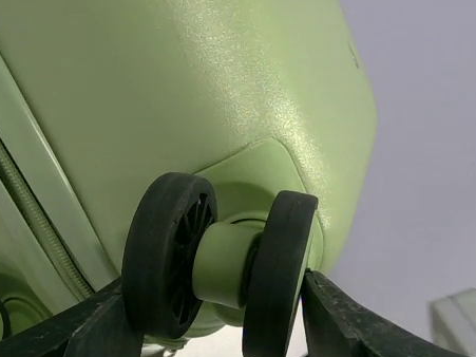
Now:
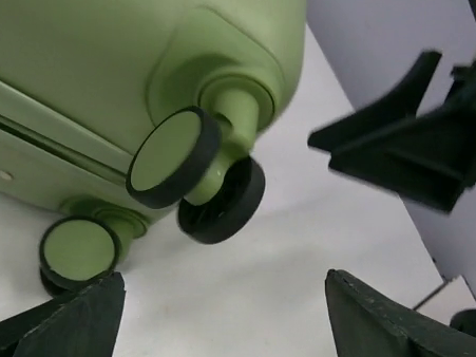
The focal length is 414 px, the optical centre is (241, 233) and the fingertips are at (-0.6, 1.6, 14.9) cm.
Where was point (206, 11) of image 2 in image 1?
[282, 147]
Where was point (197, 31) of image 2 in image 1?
[264, 161]
